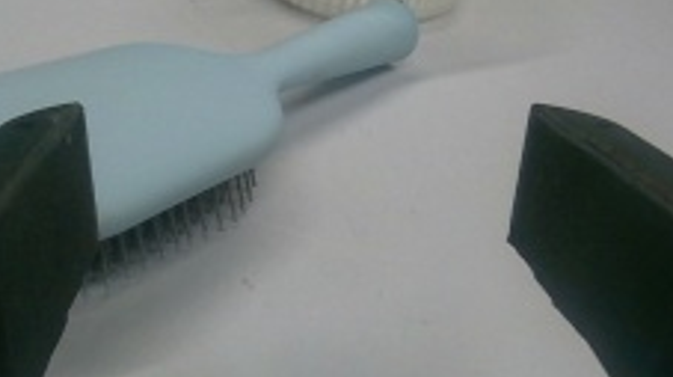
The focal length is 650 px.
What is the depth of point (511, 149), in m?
0.277
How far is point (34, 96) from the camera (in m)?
0.188
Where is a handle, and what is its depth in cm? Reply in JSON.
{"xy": [366, 37], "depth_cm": 27.5}
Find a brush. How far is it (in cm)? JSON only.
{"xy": [179, 102], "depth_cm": 19.7}
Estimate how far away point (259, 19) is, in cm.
32.3
